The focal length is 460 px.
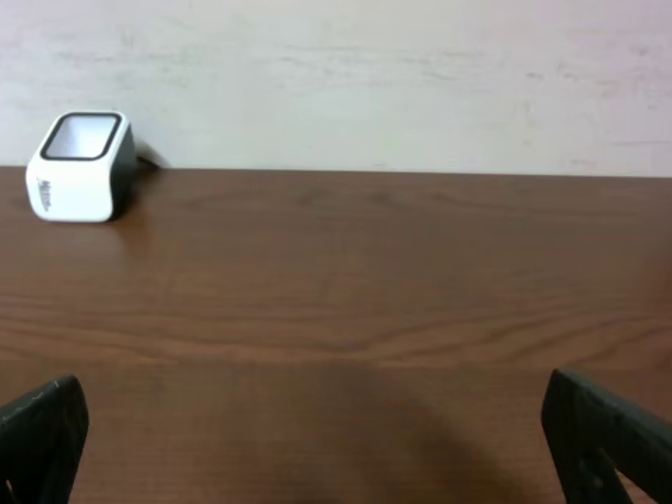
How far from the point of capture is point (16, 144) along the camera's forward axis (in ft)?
1.880

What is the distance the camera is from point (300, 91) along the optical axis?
55.0 cm

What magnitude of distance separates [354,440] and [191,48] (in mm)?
467

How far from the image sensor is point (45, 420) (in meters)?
0.077

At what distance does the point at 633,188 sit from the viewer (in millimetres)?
589

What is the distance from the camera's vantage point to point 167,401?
0.287 m

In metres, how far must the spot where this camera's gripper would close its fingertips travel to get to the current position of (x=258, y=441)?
0.193

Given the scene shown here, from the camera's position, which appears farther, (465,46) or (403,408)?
(465,46)

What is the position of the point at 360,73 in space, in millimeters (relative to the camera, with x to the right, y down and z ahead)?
(29, -213, 542)

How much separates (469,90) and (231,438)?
18.78 inches

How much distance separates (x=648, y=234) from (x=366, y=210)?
296mm

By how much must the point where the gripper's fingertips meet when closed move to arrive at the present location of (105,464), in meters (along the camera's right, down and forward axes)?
(-0.125, 0.086, 0.155)

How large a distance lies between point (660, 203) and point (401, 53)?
0.352 meters

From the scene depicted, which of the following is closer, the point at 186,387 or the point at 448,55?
the point at 186,387

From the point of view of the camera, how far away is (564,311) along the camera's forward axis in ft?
1.246

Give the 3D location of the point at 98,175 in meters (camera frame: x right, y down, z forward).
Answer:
(-0.239, -0.077, 0.442)

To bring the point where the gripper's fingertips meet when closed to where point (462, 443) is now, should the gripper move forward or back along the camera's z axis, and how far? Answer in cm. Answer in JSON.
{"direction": "forward", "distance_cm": 17.9}

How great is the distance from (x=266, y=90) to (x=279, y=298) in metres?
0.293

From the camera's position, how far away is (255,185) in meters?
0.557

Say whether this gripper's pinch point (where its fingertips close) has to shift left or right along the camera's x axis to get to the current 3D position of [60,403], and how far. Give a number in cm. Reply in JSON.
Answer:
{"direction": "left", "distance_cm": 4.6}

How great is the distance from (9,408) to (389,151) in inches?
21.91

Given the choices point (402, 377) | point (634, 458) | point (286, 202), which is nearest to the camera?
point (634, 458)

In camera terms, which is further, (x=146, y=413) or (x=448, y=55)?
(x=448, y=55)

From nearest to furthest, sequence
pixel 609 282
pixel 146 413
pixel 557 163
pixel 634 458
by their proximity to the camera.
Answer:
pixel 634 458
pixel 146 413
pixel 609 282
pixel 557 163

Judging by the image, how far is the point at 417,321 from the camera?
36.3 cm

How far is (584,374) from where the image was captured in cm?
32.4

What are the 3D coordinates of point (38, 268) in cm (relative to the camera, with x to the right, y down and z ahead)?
(-27.3, 1.5, 39.9)
